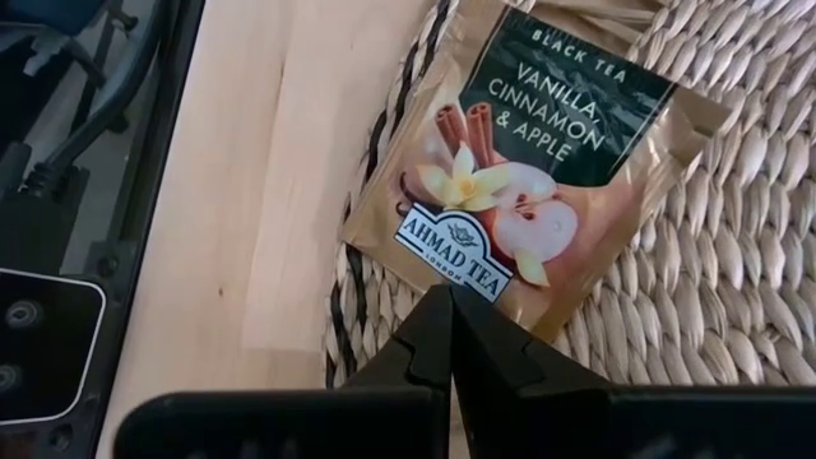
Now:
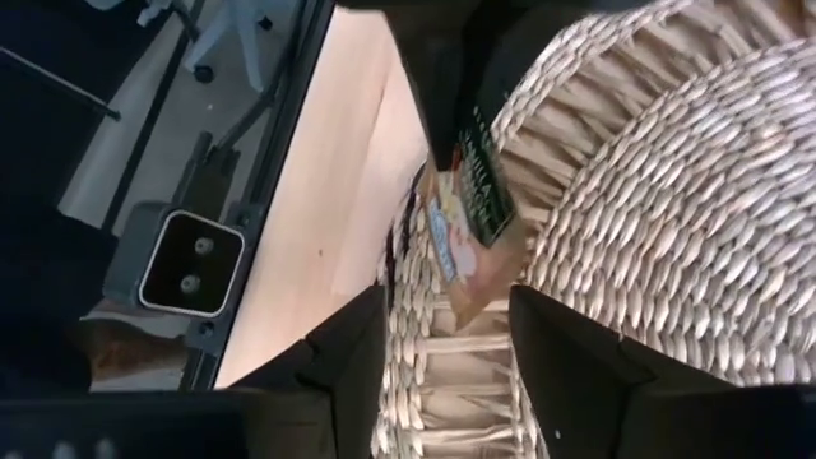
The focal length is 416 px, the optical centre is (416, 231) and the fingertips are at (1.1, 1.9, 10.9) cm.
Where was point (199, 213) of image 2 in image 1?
[16, 267]
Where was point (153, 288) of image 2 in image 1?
out of view
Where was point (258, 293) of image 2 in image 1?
[134, 367]
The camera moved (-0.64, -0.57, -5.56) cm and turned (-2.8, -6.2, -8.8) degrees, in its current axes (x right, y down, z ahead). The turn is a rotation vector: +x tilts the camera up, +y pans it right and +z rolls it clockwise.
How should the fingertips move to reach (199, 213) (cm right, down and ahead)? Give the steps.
In image 1: (16, 267)
Lens distortion: small
Corrected for the turn = (16, 267) rotated by (2.8, 6.2, 8.8) degrees = (95, 192)
Disparity in x = 95 - 199 = -104 px
Pixels from centre = 95 - 416 = -321 px
Depth = (focal length · move right - pixels from centre · move ahead) / disparity = (416 · (-0.64) - (-321) · (-5.56)) / (-104) = (-266.24 - 1784.76) / (-104) = -2051 / (-104) = 19.7 cm
Right of the camera = (x - centre x) · depth / focal length = (199 - 416) · 19.7 / 416 = -10.3 cm
Down from the camera = (y - centre y) · depth / focal length = (213 - 231) · 19.7 / 416 = -0.9 cm
From the fingertips = (right, down, depth) - fingertips = (-10.3, -0.9, 19.7) - (1.1, 1.9, 10.9) = (-11.4, -2.8, 8.8) cm
Would closing now pinch that exact spot? no
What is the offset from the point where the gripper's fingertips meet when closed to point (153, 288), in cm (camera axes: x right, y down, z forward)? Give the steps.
In image 1: out of view, so can't triangulate
Estimated depth ≈ 17.4 cm
Right of the camera = (x - centre x) · depth / focal length = (153 - 416) · 17.4 / 416 = -11.0 cm
Down from the camera = (y - centre y) · depth / focal length = (288 - 231) · 17.4 / 416 = 2.4 cm
From the fingertips = (right, down, depth) - fingertips = (-11.0, 2.4, 17.4) - (1.1, 1.9, 10.9) = (-12.1, 0.5, 6.5) cm
Would closing now pinch that exact spot? no
